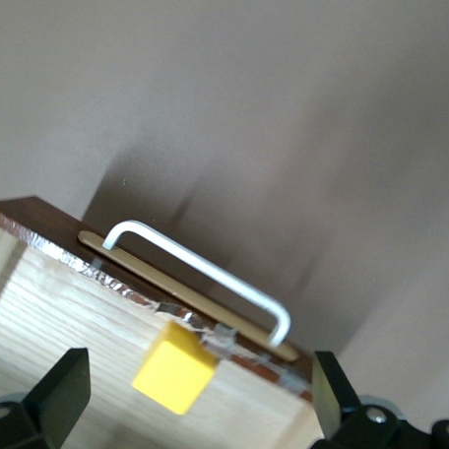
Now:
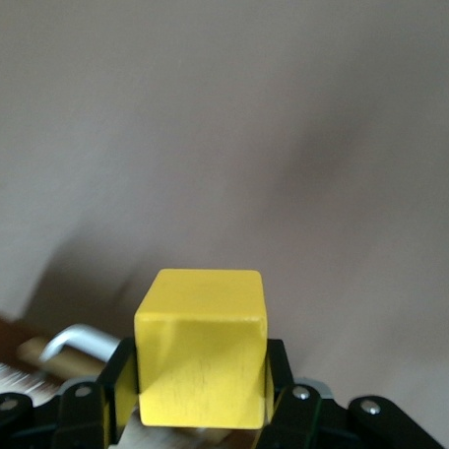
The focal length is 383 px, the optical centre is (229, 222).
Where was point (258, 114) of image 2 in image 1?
[340, 15]
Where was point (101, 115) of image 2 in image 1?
[168, 15]
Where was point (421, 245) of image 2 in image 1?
out of view
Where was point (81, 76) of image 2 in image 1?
out of view
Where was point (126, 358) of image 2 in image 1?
on the gripper
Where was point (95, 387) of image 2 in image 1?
on the gripper
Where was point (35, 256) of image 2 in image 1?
[95, 169]
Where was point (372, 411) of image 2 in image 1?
on the gripper
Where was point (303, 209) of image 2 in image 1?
[386, 127]
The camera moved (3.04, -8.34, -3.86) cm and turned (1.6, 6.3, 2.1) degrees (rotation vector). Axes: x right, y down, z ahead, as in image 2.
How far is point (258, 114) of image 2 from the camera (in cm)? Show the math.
Match in image 1: (340, 15)
Lens distortion: small
With the camera's turn undone = (340, 15) rotated by (-1.6, -6.3, -2.1) degrees = (287, 30)
Parallax in y = 30 - 114 = -84 px
Pixels from centre = 30 - 222 = -192 px
Depth = (focal length × move down - pixels from centre × move ahead) / parallax = (383 × (-8.34) - (-192) × (-3.86)) / (-84) = (-3194.22 - 741.12) / (-84) = -3935.34 / (-84) = 46.8 cm
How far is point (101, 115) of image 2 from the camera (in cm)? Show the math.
Match in image 1: (168, 15)
Lens distortion: small
With the camera's turn undone = (168, 15) rotated by (-1.6, -6.3, -2.1) degrees = (118, 27)
Parallax in y = 27 - 115 = -88 px
Pixels from centre = 27 - 222 = -195 px
Depth = (focal length × move down - pixels from centre × move ahead) / parallax = (383 × (-8.34) - (-195) × (-3.86)) / (-88) = (-3194.22 - 752.7) / (-88) = -3946.92 / (-88) = 44.9 cm
